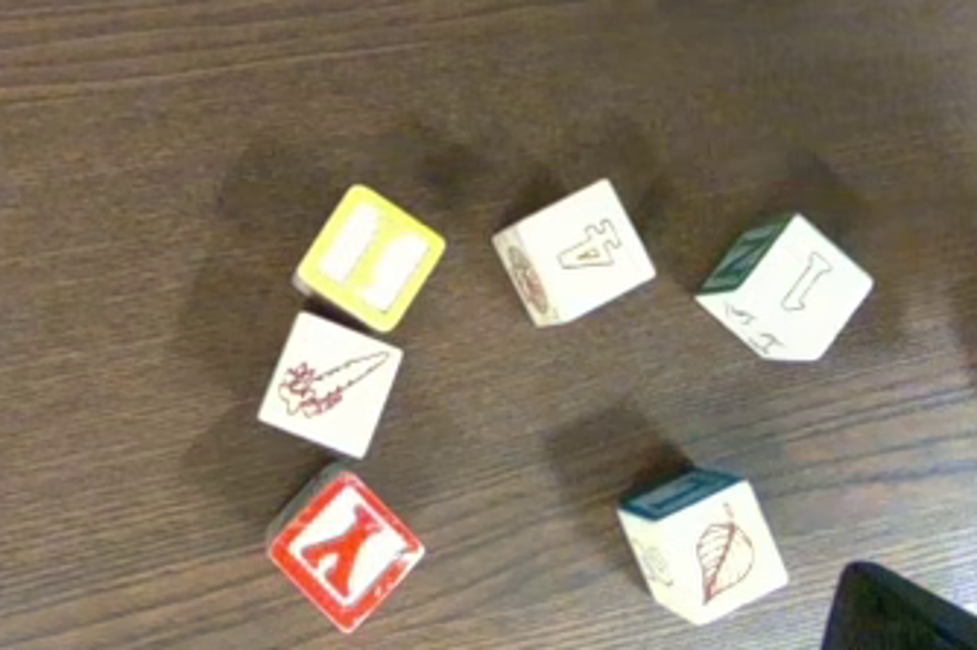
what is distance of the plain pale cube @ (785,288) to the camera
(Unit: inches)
10.4 in

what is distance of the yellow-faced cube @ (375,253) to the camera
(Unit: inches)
9.9 in

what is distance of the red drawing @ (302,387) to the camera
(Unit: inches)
9.7 in

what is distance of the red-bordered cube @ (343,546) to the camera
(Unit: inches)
9.6 in

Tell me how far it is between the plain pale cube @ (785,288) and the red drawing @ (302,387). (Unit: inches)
5.4 in

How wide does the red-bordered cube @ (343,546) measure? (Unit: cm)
3.4 cm

